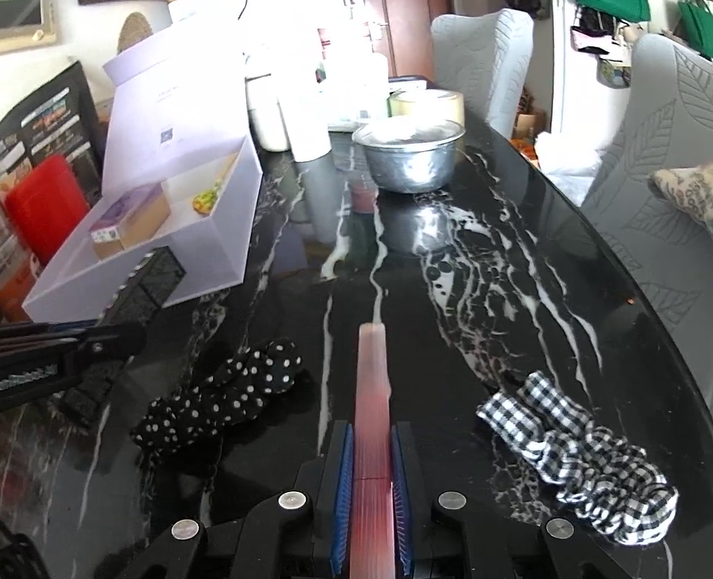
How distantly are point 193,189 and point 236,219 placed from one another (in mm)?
194

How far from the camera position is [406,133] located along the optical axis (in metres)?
0.331

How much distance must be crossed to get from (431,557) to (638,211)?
453 mm

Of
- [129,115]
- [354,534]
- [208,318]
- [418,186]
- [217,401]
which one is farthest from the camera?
[129,115]

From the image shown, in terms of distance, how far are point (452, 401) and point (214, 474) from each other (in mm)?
121

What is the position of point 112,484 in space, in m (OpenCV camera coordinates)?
(-0.143, 0.104, 0.143)

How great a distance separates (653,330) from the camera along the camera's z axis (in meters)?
0.158

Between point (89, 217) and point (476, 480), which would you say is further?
point (89, 217)

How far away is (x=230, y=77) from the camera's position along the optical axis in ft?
1.288

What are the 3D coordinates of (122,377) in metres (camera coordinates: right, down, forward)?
(-0.166, 0.056, 0.204)

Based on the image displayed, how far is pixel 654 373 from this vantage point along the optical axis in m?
0.138

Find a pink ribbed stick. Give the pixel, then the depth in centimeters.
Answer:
(373, 405), 12.1 centimeters

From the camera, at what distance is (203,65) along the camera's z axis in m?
0.400

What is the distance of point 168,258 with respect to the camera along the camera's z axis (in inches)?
7.83

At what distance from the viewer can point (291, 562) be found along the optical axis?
0.055 m

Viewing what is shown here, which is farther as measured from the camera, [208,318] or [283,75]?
[283,75]

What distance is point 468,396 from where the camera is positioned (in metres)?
0.155

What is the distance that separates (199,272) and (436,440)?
0.196 meters
